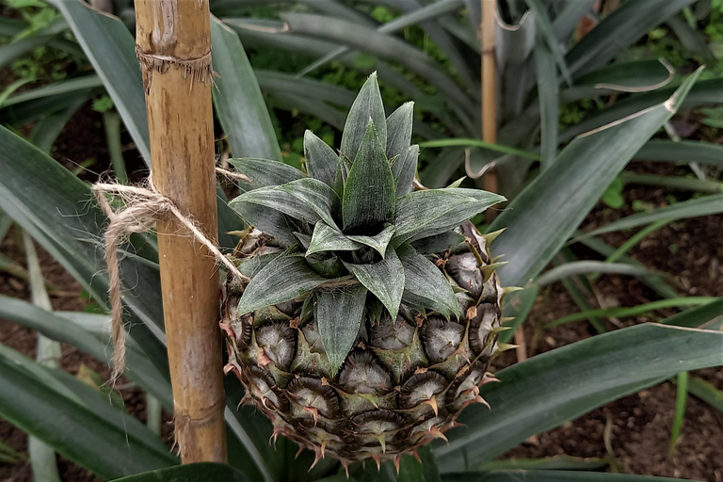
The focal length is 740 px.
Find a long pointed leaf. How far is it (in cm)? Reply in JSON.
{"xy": [572, 189], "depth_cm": 44.3}
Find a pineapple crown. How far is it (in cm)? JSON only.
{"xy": [354, 226], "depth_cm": 33.1}
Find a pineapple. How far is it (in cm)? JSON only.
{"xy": [360, 293], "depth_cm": 32.4}
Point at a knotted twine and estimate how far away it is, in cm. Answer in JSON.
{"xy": [143, 222], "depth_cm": 30.8}
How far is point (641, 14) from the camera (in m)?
0.579
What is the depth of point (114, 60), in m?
0.406
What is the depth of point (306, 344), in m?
0.333
